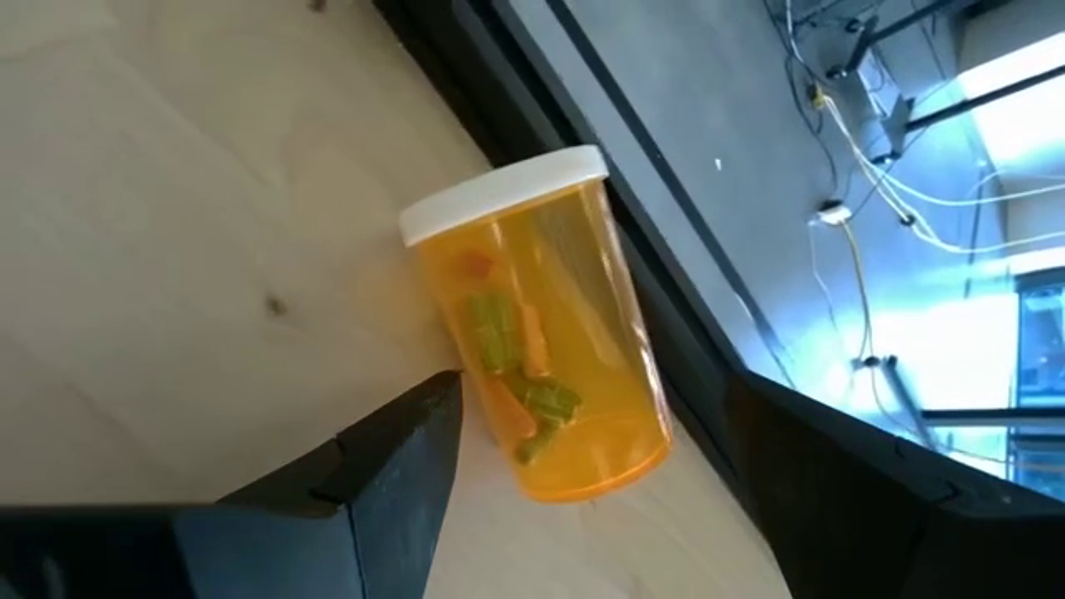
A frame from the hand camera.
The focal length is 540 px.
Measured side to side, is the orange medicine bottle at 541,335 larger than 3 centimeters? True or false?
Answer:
true
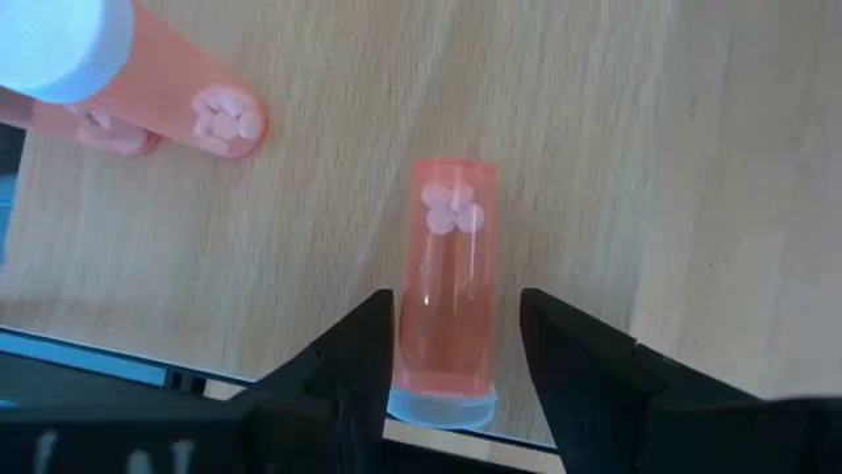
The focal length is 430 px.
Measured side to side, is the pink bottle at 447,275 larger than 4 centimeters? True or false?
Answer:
false
